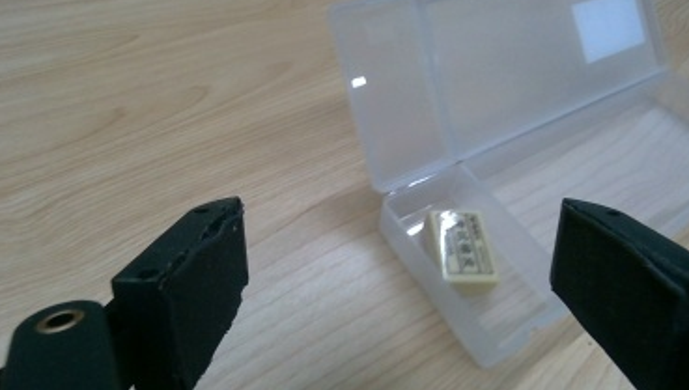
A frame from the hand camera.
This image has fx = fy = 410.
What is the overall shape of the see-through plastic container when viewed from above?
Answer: Rectangular
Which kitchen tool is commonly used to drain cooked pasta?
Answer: A colander
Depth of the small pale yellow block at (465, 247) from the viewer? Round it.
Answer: roughly 16 centimeters
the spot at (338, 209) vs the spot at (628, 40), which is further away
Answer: the spot at (628, 40)
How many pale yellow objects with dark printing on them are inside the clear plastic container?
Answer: There is one pale yellow object in the container.
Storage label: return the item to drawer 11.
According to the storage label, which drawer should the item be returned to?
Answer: Drawer 11
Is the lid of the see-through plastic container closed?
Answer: No, it is open.
